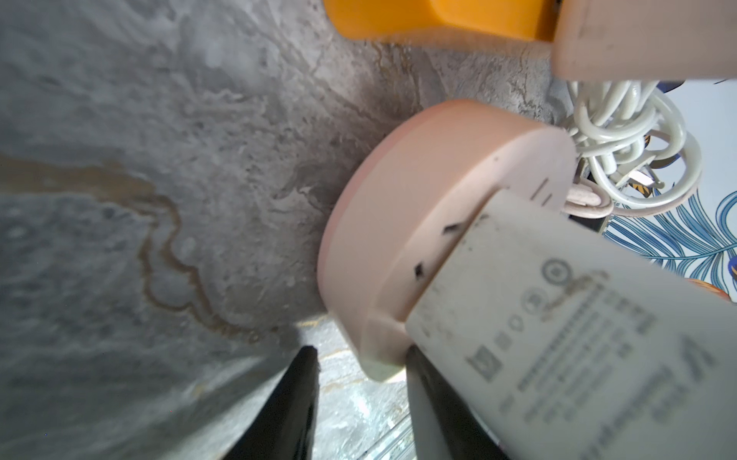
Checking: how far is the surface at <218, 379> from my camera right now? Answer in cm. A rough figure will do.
8 cm
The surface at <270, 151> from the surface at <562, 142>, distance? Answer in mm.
83 mm
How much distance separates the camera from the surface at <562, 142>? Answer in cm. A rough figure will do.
8 cm
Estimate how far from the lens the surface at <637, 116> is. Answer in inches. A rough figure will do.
6 in
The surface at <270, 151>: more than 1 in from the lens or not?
yes
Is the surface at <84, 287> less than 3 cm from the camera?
no
